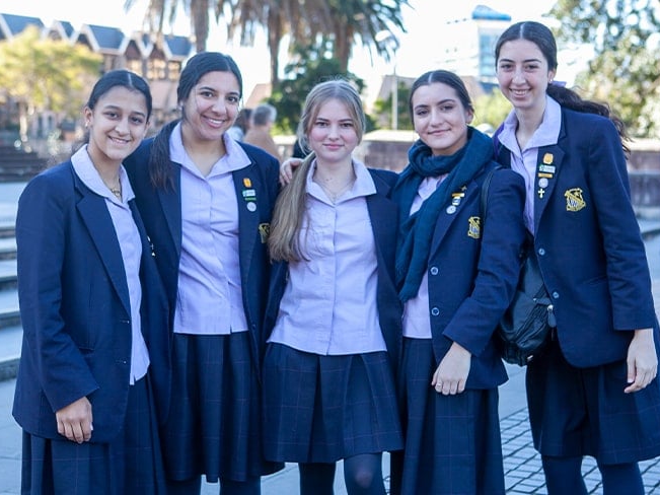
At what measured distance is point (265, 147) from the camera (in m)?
10.3

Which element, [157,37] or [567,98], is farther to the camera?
[157,37]

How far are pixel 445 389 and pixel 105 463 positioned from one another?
113cm

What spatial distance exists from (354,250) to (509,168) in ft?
2.00

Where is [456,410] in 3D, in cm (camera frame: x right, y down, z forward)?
(43, 55, 346)

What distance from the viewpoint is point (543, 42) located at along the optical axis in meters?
3.52

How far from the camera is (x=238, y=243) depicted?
3.68 m

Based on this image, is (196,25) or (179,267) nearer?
(179,267)

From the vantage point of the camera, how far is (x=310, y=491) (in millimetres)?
3729

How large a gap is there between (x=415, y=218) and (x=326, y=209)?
326 millimetres

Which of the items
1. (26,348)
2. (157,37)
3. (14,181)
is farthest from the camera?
(157,37)

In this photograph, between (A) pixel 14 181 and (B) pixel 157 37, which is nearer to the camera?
(A) pixel 14 181

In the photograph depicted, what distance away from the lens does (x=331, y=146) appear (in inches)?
146

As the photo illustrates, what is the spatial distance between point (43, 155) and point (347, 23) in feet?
37.5

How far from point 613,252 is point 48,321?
183 cm

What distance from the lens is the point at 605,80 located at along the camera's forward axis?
27592 mm

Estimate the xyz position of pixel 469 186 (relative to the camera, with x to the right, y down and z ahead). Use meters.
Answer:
(0.47, -0.21, 3.48)

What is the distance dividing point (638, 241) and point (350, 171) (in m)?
1.05

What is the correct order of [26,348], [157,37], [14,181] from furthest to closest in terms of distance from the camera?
1. [157,37]
2. [14,181]
3. [26,348]

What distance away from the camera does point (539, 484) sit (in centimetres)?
491

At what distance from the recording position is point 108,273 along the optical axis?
3228mm

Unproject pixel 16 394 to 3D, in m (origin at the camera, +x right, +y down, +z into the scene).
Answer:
(-1.00, 0.47, 3.30)

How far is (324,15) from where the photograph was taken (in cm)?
3144
